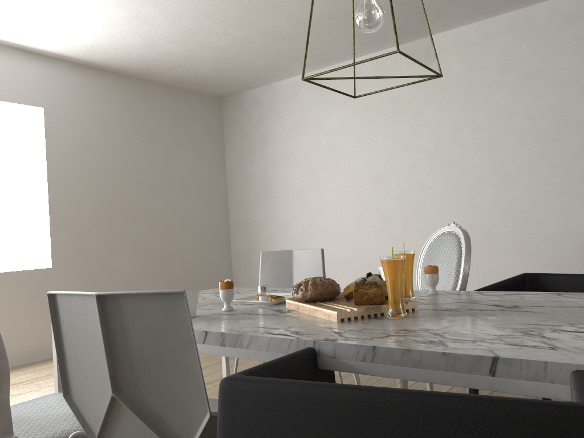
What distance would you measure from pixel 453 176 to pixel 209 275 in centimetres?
264

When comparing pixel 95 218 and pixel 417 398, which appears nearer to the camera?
pixel 417 398

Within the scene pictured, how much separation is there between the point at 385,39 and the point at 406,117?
662 mm

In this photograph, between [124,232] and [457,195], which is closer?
[457,195]

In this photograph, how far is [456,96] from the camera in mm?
4040

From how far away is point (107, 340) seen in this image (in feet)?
3.15

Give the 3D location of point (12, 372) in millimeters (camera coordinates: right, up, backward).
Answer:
(-1926, -1058, -3482)

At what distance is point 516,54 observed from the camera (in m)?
3.76

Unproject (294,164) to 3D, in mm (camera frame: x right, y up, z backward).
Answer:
(25, 540, -5014)

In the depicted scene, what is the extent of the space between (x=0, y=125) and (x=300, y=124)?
261cm

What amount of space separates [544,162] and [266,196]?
2.63 metres

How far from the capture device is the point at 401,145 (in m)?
4.33

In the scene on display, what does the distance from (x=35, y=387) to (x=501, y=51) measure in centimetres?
396

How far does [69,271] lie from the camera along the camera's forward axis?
13.3ft

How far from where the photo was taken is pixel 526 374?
0.88 meters

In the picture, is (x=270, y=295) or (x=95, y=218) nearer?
(x=270, y=295)

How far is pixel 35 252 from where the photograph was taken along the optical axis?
4261mm

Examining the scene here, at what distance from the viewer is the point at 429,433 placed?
690 millimetres

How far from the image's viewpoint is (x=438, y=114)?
4.13m

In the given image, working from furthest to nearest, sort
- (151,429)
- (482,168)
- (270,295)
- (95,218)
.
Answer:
(95,218), (482,168), (270,295), (151,429)

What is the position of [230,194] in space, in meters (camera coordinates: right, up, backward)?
(-0.68, 0.27, -5.55)

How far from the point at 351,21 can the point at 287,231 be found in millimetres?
2128

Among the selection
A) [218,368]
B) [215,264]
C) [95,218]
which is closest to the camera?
[218,368]
